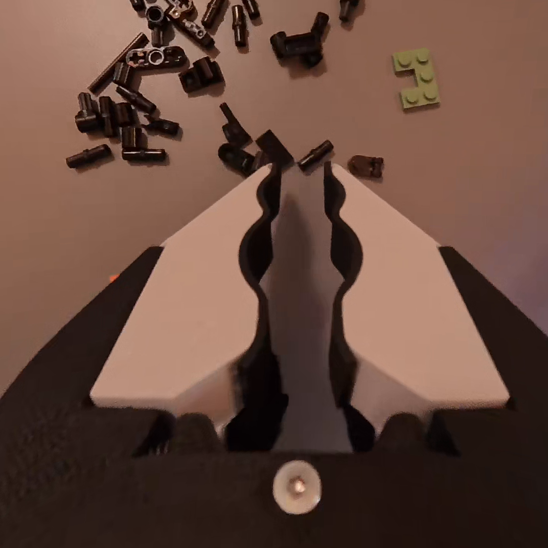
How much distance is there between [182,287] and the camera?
0.086m

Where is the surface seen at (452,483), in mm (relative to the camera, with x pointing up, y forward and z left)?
(-24, 54, -22)

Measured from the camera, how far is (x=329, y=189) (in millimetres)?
122

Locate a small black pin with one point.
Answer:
(316, 155)

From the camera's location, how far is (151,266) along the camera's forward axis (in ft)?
0.296

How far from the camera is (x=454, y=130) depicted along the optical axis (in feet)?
0.534

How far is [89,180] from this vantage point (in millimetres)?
166

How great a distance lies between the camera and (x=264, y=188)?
0.114 metres

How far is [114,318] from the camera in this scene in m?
0.081

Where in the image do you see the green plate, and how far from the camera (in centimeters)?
[418,80], 15.7 centimeters

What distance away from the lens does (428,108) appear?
0.161m
